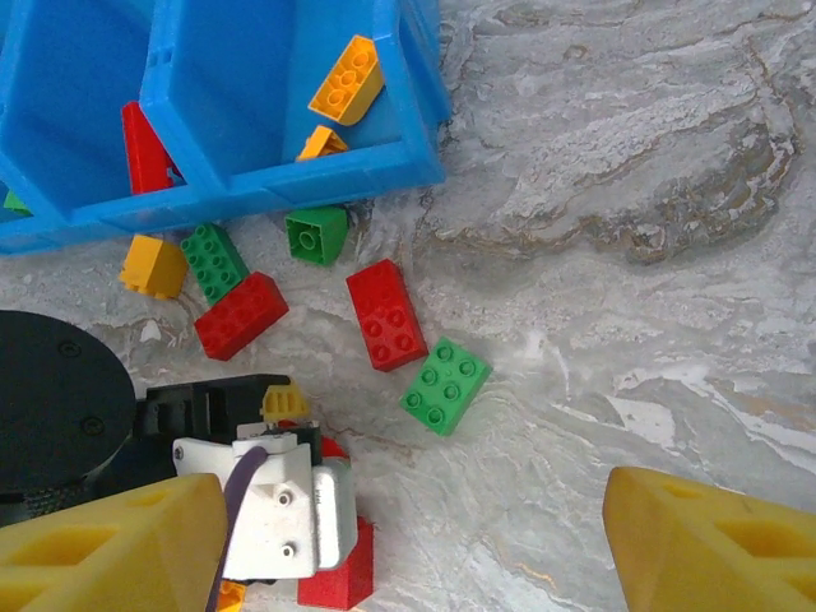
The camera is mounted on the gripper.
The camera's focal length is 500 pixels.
If this shot were displayed unmirrored, unlike a selfie preview, is the yellow brick at x=154, y=270 on the left or right of the green brick at x=451, y=376?
(A) left
(B) right
(A)
If a spotlight sweeping sideways lit the yellow brick at x=154, y=270 first and then the red cube lego at x=392, y=334, which way was it moving, left or right?
(A) right
(B) left
(A)
